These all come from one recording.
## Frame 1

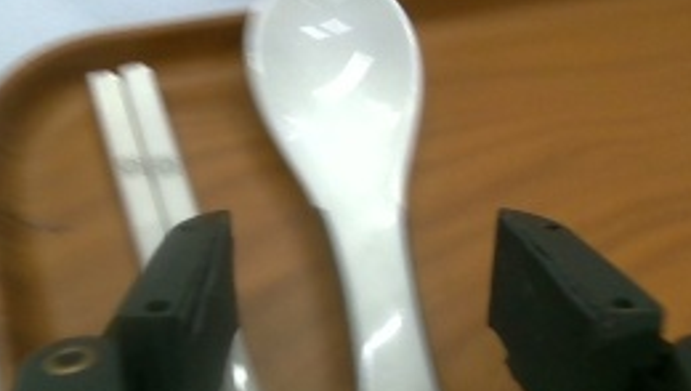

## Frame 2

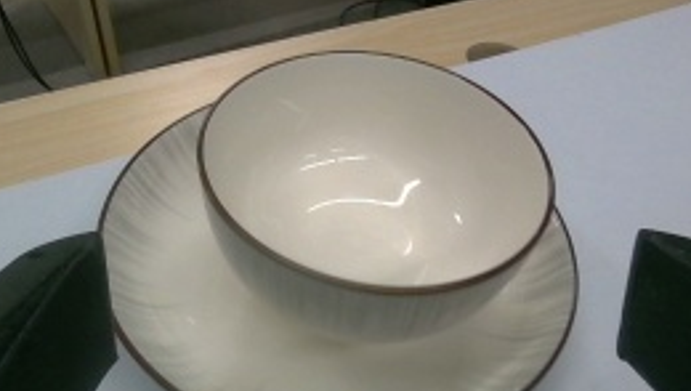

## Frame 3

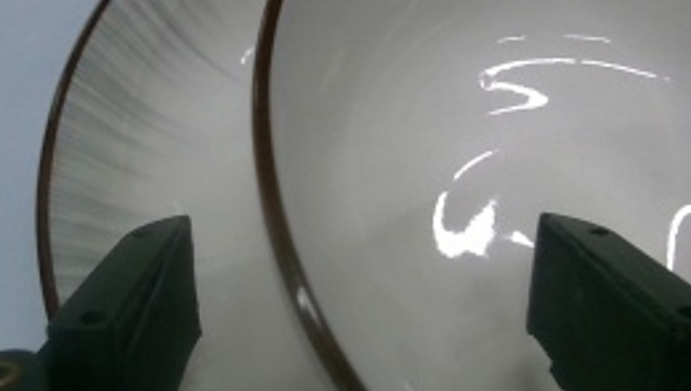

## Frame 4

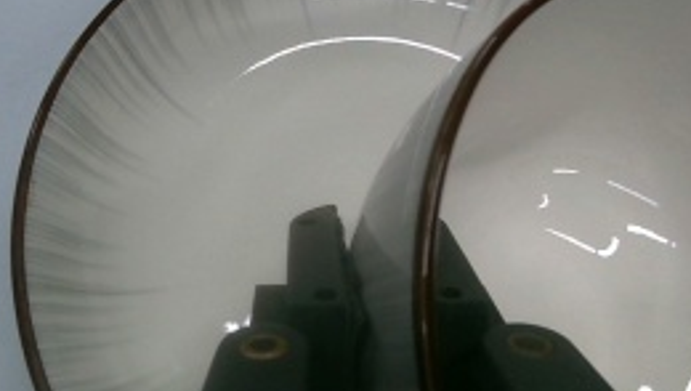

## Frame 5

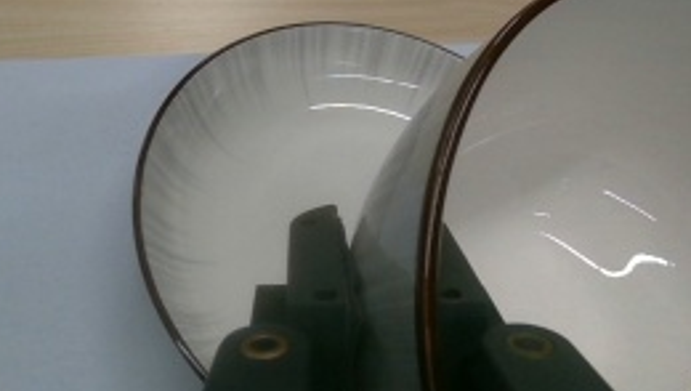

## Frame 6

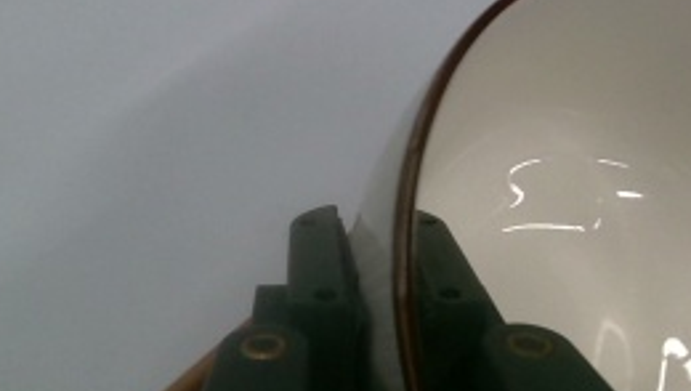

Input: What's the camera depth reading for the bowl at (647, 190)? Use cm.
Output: About 12.4 cm from the camera.
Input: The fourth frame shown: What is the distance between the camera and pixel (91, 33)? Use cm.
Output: About 12.3 cm from the camera.
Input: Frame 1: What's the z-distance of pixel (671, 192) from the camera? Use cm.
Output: Estimated at 16.5 cm.
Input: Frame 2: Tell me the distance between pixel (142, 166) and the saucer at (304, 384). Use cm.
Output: It's about 11.1 cm.
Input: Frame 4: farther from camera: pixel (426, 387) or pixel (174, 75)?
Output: Probably pixel (174, 75).
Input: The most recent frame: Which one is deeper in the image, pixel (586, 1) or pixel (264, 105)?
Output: It's pixel (264, 105).
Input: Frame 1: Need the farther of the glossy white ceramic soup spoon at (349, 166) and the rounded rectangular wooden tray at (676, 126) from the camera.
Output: My answer is the rounded rectangular wooden tray.
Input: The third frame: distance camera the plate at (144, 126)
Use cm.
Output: Depth: 12.1 cm.
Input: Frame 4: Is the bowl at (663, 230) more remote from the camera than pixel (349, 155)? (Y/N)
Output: N.
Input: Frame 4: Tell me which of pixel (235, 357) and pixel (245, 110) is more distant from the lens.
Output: Pixel (245, 110) is deeper.
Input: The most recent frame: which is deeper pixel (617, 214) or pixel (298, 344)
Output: Pixel (617, 214) is farther.
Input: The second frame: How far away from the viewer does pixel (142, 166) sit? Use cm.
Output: It's roughly 23.7 cm from the lens.
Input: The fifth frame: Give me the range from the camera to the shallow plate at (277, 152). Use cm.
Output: 22.7 cm.
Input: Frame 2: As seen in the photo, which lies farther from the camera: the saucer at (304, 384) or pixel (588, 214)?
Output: Pixel (588, 214), I'd say.
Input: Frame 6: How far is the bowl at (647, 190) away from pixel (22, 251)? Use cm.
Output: Straight line: 13.2 cm.
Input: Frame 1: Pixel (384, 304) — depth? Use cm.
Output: Roughly 10.4 cm from the viewpoint.
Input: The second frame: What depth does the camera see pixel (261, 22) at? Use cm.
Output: Around 177.7 cm.
